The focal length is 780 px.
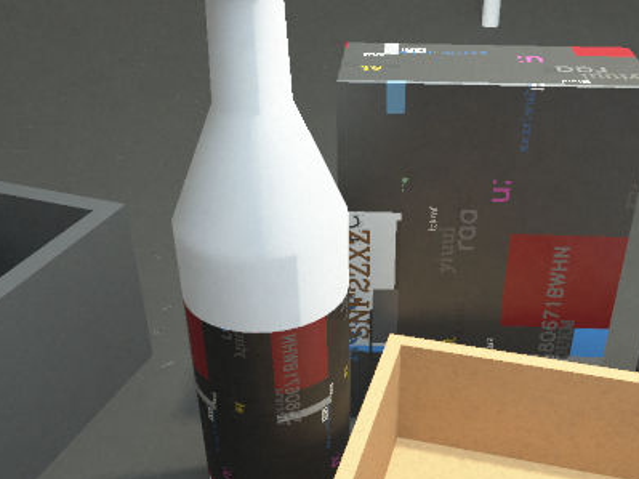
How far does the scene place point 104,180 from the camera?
81.3 cm

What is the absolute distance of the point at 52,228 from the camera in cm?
51.4

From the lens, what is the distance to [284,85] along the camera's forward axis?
305 millimetres

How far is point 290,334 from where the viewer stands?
329 millimetres

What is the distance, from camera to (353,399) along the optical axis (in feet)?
1.596

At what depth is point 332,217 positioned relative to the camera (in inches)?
12.72

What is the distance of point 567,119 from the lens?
1.253 ft

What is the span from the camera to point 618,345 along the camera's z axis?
0.550 m

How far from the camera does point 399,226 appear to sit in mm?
422
